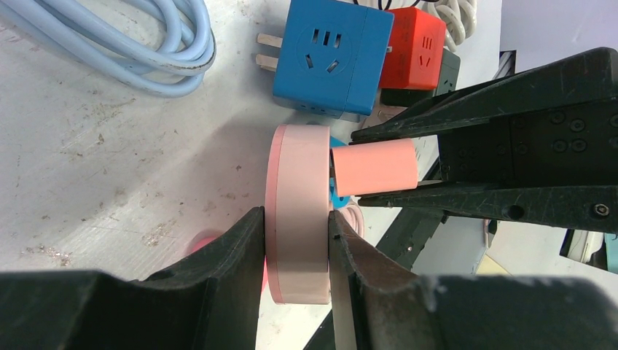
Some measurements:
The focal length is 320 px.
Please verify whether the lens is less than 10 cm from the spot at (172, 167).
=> nope
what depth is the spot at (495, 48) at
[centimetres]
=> 56.4
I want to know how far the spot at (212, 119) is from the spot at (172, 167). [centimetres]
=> 3.8
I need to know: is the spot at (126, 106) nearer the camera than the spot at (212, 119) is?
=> yep
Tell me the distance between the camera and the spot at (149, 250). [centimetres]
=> 18.8
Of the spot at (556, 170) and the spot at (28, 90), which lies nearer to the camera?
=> spot at (28, 90)
